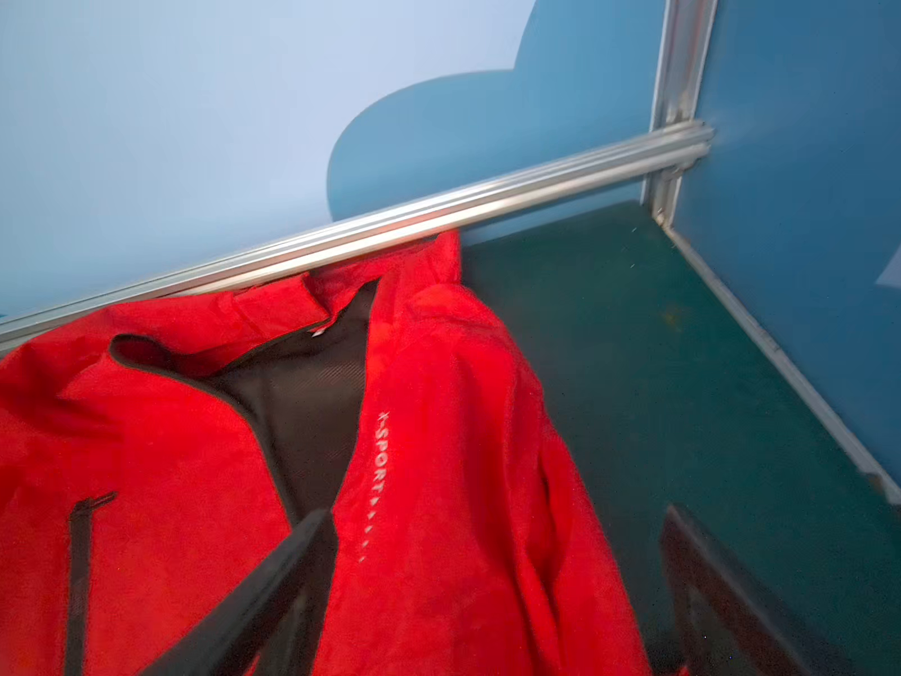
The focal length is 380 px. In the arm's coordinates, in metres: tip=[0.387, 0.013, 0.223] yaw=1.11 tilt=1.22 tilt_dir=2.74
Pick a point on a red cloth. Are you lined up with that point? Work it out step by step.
Red cloth: pixel (544, 611)
Spot straight below the gripper: (536, 617)
Gap right in the image ~ 0.005 m
Gap up in the image ~ 0.003 m
Image right, in the arm's axes = (cos(yaw), sin(yaw)) = (cos(1.11), sin(1.11)) = (0.445, 0.896)
Image up, in the arm's axes = (-sin(yaw), cos(yaw)) = (-0.896, 0.445)
Move = gap right * image right + gap up * image up = 0.005 * (0.445, 0.896) + 0.003 * (-0.896, 0.445) = (0.000, 0.006) m
Goal = tip + move = (0.387, 0.013) + (0.000, 0.006) = (0.387, 0.019) m
Distance to move = sqrt(0.000**2 + 0.006**2) = 0.006 m
Lined up (within 0.02 m)? 0.006 < 0.02, so yes
